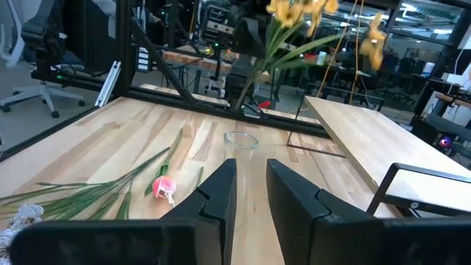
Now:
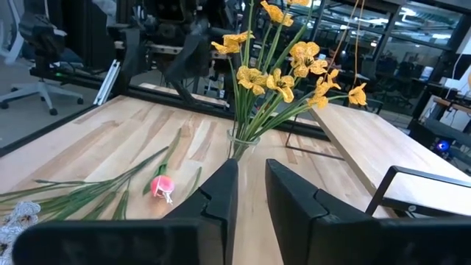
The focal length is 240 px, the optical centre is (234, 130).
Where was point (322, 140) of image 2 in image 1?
[324, 138]
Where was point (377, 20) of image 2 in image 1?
[378, 16]
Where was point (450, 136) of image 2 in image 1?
[452, 132]
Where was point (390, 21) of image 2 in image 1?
[390, 17]
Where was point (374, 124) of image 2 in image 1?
[376, 121]
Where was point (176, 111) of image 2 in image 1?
[177, 111]
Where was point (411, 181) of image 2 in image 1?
[412, 178]
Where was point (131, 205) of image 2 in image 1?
[133, 206]
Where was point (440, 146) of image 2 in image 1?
[443, 142]
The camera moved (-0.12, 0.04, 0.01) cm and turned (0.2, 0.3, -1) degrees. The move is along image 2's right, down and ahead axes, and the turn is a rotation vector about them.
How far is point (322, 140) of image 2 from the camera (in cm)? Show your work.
Same point in image 1: (324, 138)
Lens distortion: small
With the camera's turn undone = (324, 138) rotated by (-0.2, -0.3, 1) degrees = (322, 140)
Shift in x = 322 − 322 = 0 px, too small to triangulate
Depth ≈ 78.2 cm
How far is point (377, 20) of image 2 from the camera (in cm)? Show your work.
Same point in image 1: (378, 16)
Lens distortion: small
With the camera's turn undone = (378, 16) rotated by (-0.2, -0.3, 1) degrees = (378, 20)
Shift in x = 378 − 377 = 1 px, too small to triangulate
Depth ≈ 417.1 cm
